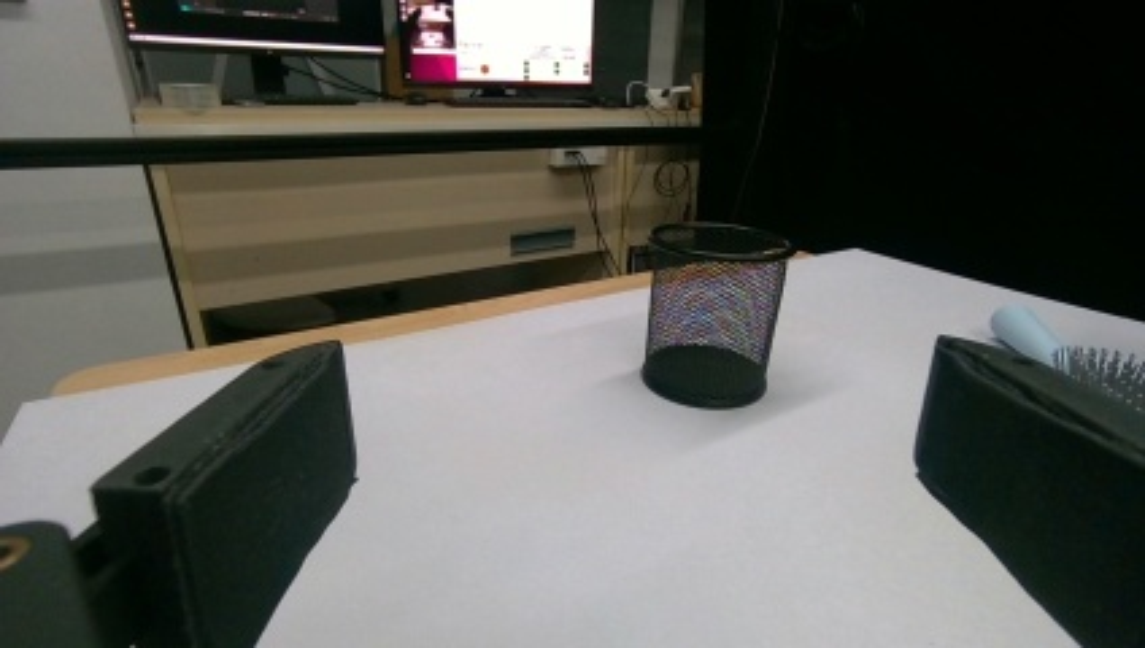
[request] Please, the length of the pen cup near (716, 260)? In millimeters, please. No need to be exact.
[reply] 122 millimetres
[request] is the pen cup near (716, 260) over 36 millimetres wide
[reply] yes
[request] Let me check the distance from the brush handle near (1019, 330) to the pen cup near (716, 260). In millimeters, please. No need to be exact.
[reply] 293 millimetres
